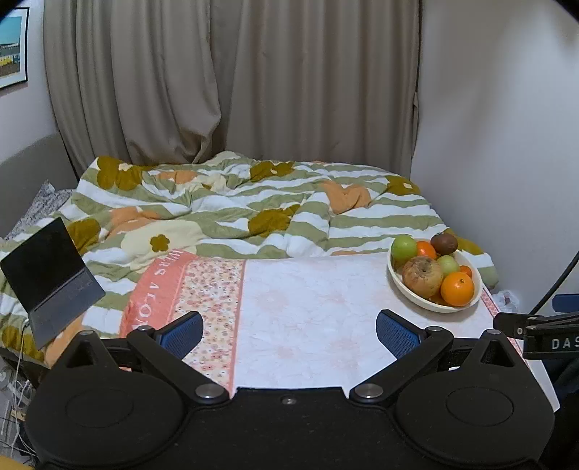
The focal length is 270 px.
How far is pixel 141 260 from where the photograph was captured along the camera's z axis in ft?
2.525

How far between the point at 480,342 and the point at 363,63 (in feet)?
5.134

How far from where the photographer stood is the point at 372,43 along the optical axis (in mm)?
1093

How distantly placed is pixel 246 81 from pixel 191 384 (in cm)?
147.4

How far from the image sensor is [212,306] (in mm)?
421

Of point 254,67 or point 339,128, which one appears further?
point 339,128

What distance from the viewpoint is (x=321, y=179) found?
116.0 cm

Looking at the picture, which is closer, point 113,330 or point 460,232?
point 113,330

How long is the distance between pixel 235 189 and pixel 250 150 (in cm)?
45.8

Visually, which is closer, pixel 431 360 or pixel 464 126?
pixel 431 360

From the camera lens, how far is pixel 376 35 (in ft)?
3.459

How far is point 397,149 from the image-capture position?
1.468m

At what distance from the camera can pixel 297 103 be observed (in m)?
1.336

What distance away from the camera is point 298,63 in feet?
3.864

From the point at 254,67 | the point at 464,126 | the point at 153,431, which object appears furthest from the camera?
the point at 254,67

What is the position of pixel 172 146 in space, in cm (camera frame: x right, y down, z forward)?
(-64.6, -58.2, 130.4)

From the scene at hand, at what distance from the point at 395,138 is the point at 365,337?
1.445 m

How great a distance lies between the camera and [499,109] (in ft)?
2.212

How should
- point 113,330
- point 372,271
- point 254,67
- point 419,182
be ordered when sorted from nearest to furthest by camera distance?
point 372,271
point 113,330
point 254,67
point 419,182

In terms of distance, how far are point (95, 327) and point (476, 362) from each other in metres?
0.779

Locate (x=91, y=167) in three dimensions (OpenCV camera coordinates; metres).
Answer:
(-0.907, -0.391, 0.945)

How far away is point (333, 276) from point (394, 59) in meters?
1.382

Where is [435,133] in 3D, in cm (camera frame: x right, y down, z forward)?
(74.2, -60.4, 113.5)
